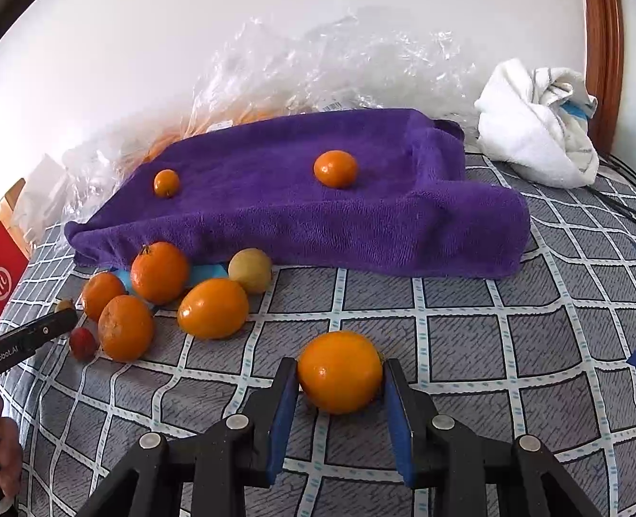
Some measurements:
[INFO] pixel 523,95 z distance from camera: 198 millimetres
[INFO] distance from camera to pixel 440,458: 57 millimetres
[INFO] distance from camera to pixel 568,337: 101 millimetres
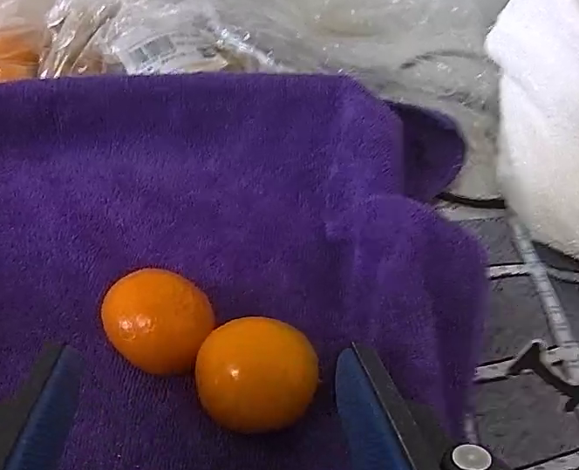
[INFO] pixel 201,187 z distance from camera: 228 millimetres
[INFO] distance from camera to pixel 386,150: 203 millimetres
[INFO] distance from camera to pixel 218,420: 145 millimetres
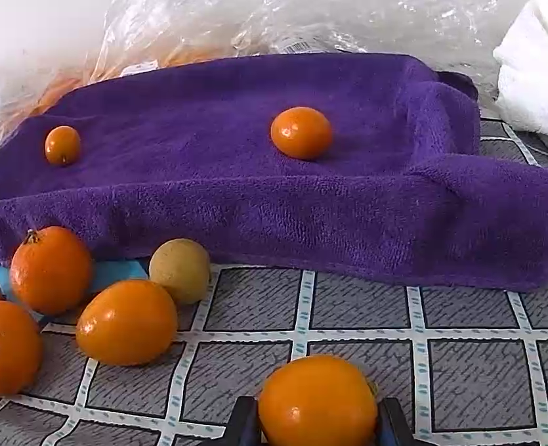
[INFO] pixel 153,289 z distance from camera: 143 millimetres
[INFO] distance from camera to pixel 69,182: 271 millimetres
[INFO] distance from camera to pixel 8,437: 118 millimetres
